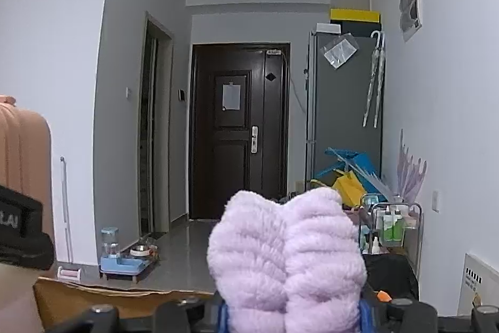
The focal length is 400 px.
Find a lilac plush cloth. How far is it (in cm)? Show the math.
Position in the image: (287, 268)
Edge pixels: (221, 293), (361, 288)
Span in the image = √((361 − 221)² + (293 − 288)²) = 140 px
Actual span ≈ 4.2 cm
Distance from the camera = focal length × actual span ÷ span in the image = 400 × 4.2 ÷ 140 = 12.0 cm
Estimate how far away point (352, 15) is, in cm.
289.1
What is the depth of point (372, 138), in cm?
285.7
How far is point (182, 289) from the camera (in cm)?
251.1
